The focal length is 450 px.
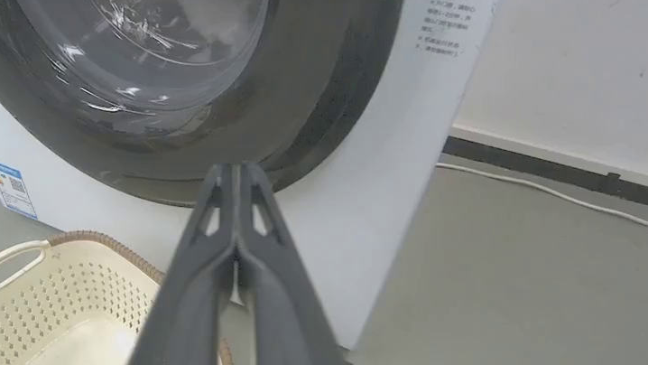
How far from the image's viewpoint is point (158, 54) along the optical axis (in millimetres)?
429

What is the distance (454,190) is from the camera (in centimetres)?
94.9

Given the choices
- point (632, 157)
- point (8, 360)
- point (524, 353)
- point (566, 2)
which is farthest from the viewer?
point (632, 157)

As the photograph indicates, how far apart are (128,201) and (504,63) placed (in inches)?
27.93

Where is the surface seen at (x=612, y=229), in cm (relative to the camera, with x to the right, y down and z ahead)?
(51.6, 8.2, 93.0)

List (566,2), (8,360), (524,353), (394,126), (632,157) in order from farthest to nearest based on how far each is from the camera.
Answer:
(632,157)
(566,2)
(524,353)
(8,360)
(394,126)

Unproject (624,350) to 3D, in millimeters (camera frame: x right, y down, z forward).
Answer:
(423, 238, 737)

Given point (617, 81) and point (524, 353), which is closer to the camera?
point (524, 353)

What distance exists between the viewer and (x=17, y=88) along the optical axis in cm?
42.9

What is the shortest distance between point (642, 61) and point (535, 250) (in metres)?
0.358

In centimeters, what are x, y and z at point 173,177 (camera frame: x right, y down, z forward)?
(-14.8, -0.4, 41.9)

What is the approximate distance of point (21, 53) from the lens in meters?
0.415

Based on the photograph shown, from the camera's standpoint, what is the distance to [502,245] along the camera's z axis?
85.5 cm

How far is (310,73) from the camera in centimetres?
32.0

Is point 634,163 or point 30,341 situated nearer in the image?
point 30,341

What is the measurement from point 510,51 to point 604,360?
50.8cm

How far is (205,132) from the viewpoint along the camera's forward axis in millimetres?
382

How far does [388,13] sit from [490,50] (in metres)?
0.658

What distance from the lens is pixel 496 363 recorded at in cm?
68.2

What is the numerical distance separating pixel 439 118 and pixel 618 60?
2.075 ft

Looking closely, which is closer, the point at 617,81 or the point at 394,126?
the point at 394,126

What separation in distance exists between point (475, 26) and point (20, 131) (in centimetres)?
55.1

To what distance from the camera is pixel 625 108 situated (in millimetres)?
882
